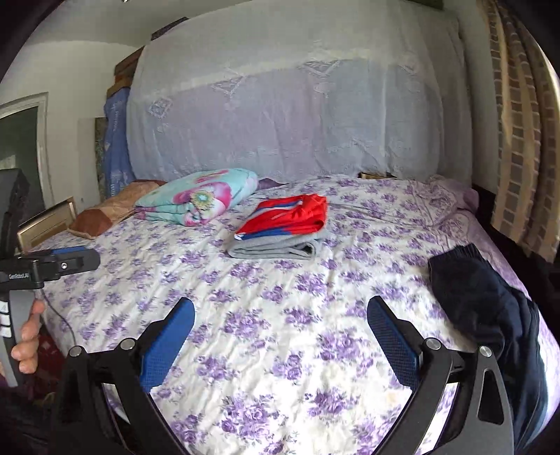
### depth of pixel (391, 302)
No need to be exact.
35 cm

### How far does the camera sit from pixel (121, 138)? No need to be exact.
118 cm

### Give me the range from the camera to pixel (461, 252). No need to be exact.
36 cm

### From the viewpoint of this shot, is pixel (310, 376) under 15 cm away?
No

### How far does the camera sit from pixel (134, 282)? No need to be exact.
41 cm

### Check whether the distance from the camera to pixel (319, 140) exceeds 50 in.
No

